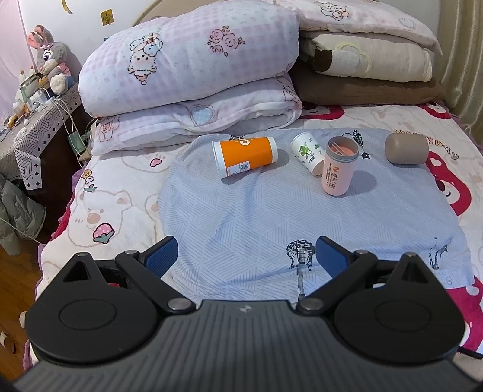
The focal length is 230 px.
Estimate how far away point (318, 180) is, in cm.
46.7
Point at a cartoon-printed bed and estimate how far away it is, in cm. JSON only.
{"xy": [115, 205], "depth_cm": 50.7}
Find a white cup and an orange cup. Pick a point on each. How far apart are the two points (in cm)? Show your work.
White cup: at (308, 152), depth ≈ 45.1 cm
Orange cup: at (244, 155), depth ≈ 46.4 cm
Gap in the image plane ≈ 13.2 cm
Depth gap = 46.4 - 45.1 = 1.3 cm
Distance = √(gap in the image plane² + depth gap²) = √(13.2² + 1.3²) = 13.3 cm
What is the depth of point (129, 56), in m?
0.45
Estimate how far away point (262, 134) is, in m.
0.59
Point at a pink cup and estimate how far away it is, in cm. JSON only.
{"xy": [338, 169], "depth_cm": 37.0}
